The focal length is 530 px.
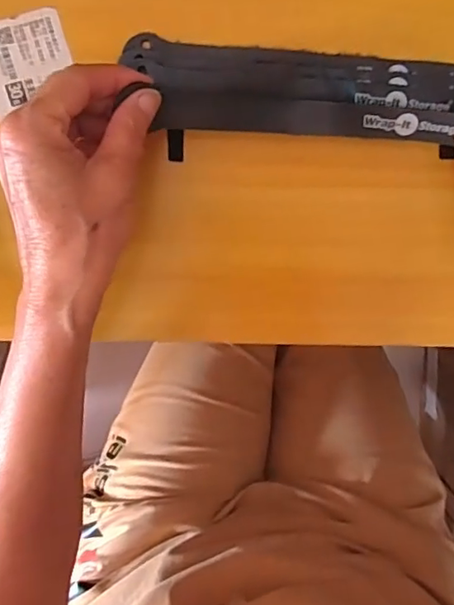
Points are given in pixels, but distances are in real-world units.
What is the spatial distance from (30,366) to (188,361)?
0.712 feet

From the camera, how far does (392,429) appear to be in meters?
0.492

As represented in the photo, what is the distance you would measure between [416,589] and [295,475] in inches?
4.91

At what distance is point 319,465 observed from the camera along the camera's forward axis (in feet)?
1.548

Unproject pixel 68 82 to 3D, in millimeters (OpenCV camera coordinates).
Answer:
(-72, -101, 240)

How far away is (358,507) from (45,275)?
1.049ft

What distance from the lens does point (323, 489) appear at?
45.5cm

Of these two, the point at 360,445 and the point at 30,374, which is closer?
the point at 30,374

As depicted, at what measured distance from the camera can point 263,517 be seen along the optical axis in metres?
0.441

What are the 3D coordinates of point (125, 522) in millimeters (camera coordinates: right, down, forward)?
(-76, 164, 425)

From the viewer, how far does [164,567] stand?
39.4cm

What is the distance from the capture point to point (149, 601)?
0.368 metres

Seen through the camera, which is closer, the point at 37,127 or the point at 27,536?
the point at 37,127

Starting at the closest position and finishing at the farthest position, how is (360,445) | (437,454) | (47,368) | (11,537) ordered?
(47,368)
(11,537)
(360,445)
(437,454)

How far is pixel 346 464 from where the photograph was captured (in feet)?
1.525

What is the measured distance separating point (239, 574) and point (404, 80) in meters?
0.323

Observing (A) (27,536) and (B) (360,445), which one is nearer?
(A) (27,536)

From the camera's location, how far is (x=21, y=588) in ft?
0.943

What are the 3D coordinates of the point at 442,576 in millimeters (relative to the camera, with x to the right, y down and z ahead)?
(166, 208, 423)

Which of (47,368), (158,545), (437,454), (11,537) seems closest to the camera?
(47,368)

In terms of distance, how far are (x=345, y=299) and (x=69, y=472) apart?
183 mm

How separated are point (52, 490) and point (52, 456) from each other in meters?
0.022

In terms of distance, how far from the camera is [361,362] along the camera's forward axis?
0.498 m
